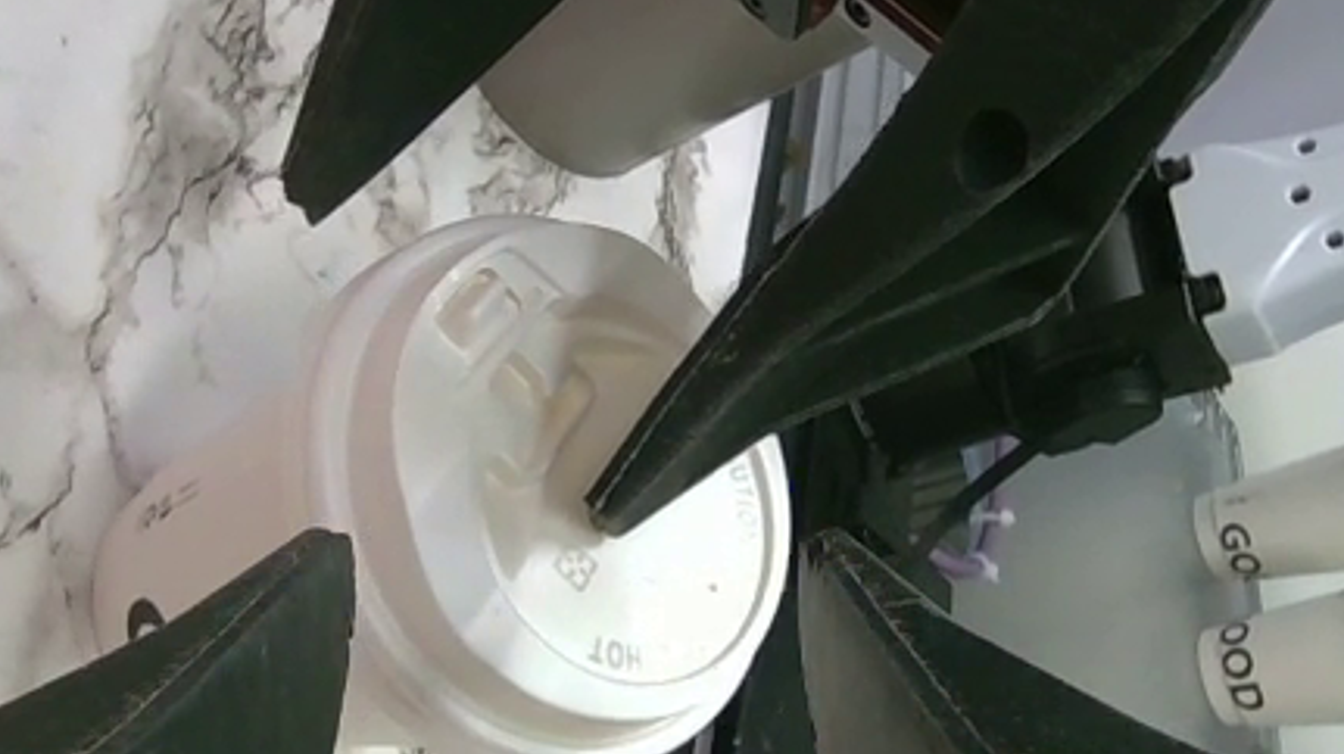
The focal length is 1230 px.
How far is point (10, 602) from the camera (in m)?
0.233
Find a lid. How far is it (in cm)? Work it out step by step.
Location: (547, 338)
Edge pixels: (589, 229), (589, 718)
Size in pixels = 718 - 229 = 489 px
Physical size ~ 7.7 cm
Distance from the camera = focal length * physical size / size in pixels = 1230 * 7.7 / 489 = 19.4 cm
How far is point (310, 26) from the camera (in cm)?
33.8
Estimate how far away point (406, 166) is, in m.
0.352
